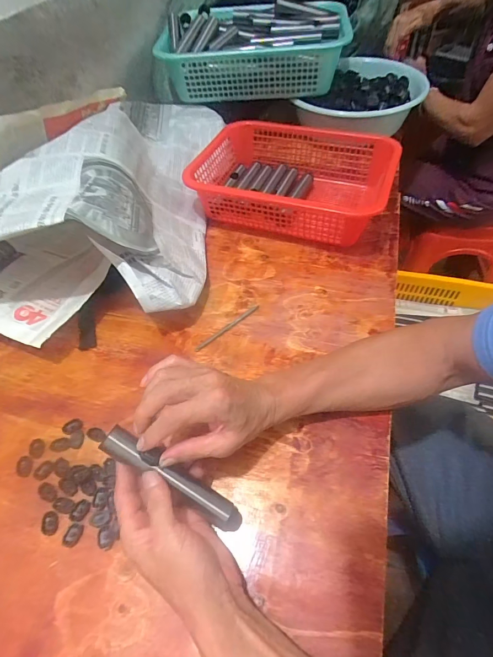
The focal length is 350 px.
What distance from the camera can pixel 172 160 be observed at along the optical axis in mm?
680

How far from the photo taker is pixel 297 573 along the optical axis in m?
0.322

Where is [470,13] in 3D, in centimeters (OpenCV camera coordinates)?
(47.7, -67.2, 74.5)

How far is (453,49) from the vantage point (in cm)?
81.5

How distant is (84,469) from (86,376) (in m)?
0.131

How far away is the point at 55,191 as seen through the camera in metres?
0.447

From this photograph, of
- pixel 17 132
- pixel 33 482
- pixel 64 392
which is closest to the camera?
pixel 33 482

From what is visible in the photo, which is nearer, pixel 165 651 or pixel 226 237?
pixel 165 651

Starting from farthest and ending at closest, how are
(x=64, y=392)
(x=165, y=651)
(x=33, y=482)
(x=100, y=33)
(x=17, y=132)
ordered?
(x=100, y=33) > (x=17, y=132) > (x=64, y=392) > (x=33, y=482) > (x=165, y=651)

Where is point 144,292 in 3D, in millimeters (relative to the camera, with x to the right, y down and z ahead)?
(-131, -46, 449)

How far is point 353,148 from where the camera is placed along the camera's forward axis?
65.1cm

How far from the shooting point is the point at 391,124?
681 millimetres

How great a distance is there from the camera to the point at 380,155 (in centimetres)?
62.5

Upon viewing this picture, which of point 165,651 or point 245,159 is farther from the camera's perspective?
point 245,159

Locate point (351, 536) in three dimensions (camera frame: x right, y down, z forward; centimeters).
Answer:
(10.1, 20.1, 33.7)

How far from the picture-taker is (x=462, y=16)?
74.3 cm

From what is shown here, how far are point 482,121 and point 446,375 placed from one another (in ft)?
1.923

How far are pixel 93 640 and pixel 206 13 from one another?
3.054 feet

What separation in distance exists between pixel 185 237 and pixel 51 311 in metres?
0.233

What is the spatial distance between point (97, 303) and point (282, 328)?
285 millimetres

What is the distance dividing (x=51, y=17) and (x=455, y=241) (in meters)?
0.960

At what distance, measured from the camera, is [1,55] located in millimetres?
479

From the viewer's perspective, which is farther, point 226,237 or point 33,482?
point 226,237
